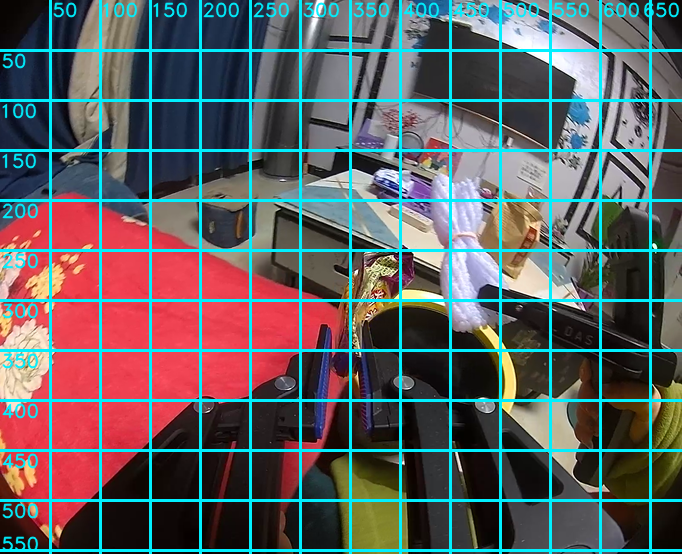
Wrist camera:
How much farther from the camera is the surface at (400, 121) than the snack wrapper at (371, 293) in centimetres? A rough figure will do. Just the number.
166
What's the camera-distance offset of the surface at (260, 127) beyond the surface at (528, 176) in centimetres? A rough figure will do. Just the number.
50
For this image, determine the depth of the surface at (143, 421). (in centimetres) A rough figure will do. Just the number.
12
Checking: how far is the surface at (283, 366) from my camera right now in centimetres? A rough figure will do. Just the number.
20
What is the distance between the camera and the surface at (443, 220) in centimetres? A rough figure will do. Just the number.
22
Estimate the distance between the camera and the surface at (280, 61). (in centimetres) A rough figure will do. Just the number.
172
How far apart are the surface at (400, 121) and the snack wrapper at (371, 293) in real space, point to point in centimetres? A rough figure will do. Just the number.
209
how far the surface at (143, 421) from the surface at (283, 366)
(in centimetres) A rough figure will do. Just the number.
13
